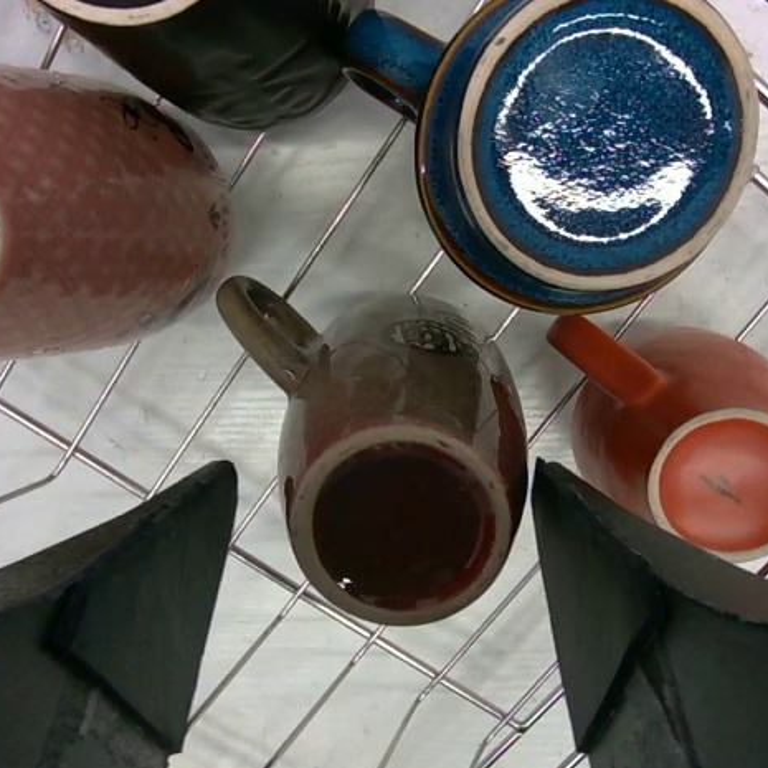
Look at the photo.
Operator: Cropping in from just one edge, from which edge, bottom or top, would the black mug @ (246,65) survive longer than the pink mug @ (52,215)?
Options: bottom | top
Robot: bottom
Operator: Scanning the photo bottom row first and moving up, which gets encountered later, the black mug @ (246,65) or the pink mug @ (52,215)?
Options: the pink mug | the black mug
Robot: the black mug
Operator: In a horizontally mirrored copy of this shot, the black mug @ (246,65) sits on which side of the blue mug @ (588,128), right or left?
Options: right | left
Robot: right
Operator: Would sliding the black mug @ (246,65) leftward in the image start closing the horizontal gap to the pink mug @ (52,215)?
Options: yes | no
Robot: yes
Operator: To correct an aim that landed on the blue mug @ (588,128) when the pink mug @ (52,215) was the target, which way in the image should it move, right or left?
Options: right | left
Robot: left
